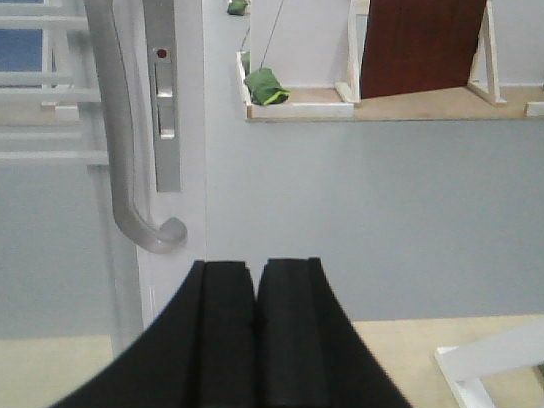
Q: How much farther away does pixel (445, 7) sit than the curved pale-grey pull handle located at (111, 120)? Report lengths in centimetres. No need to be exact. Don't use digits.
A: Two hundred forty-five centimetres
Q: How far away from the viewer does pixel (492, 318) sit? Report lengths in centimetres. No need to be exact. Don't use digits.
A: One hundred forty-nine centimetres
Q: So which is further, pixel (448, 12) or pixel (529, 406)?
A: Pixel (448, 12)
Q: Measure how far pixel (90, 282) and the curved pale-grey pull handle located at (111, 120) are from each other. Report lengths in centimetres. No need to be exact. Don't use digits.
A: Twenty-six centimetres
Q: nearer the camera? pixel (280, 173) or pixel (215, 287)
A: Pixel (215, 287)
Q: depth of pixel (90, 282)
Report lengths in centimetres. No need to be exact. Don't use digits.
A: Sixty centimetres
